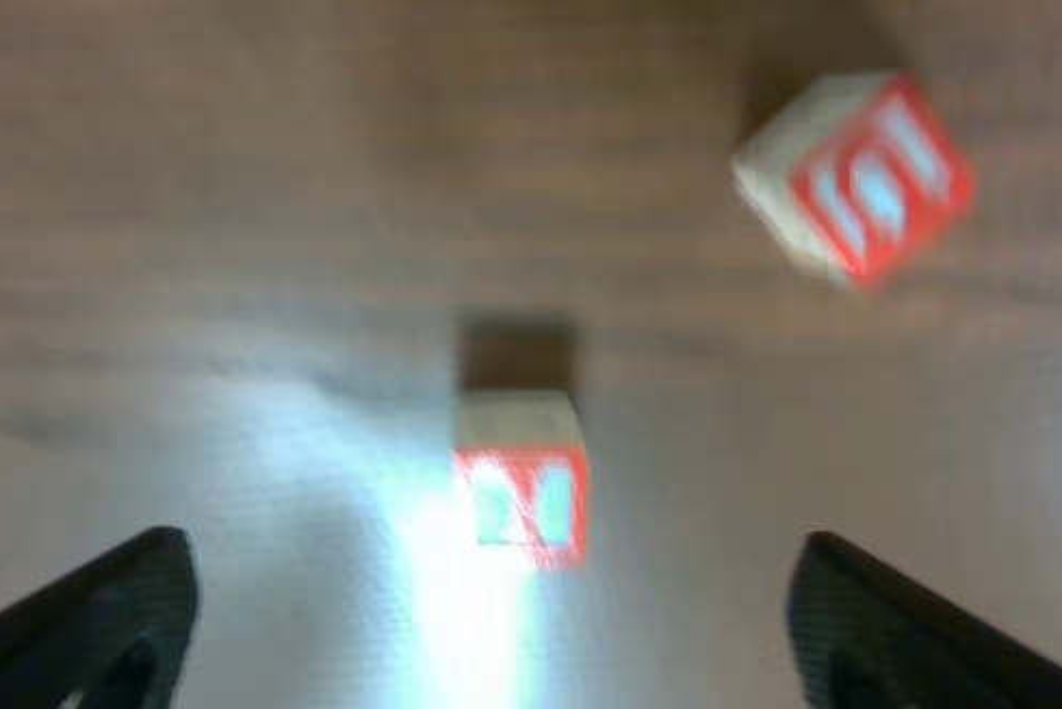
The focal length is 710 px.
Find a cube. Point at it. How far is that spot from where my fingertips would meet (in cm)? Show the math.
Where the fingertips would meet: pixel (479, 568), depth ~ 9.5 cm
Cube: pixel (855, 174), depth ~ 14.0 cm
Ahead = object depth - fingertip depth = 14.0 - 9.5 = 4.5 cm
Right of the fingertips ~ 7.4 cm
Down from the fingertips ~ -6.3 cm
Straight-line distance = sqrt(ahead**2 + right**2 + down**2) = sqrt(4.5**2 + 7.4**2 + (-6.3)**2) = 10.7 cm
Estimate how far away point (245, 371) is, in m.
0.180
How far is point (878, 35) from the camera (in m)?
0.161
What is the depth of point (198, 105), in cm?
16.1
